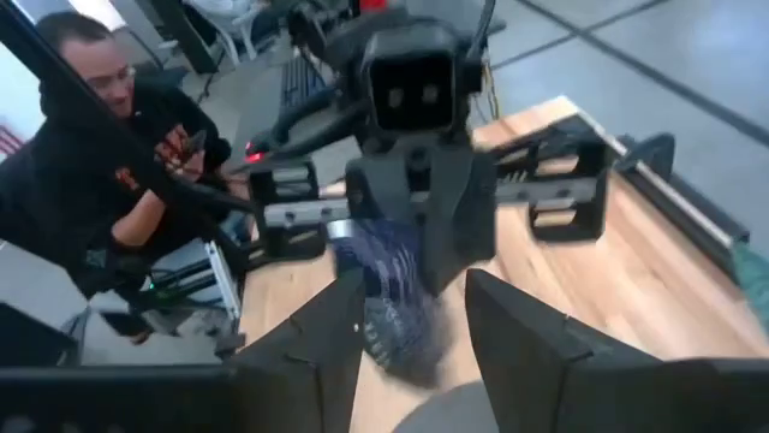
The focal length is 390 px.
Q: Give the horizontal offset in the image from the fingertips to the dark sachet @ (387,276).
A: left: 0.008 metres
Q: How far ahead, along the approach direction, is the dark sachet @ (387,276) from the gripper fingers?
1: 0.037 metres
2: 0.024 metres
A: 2: 0.024 metres
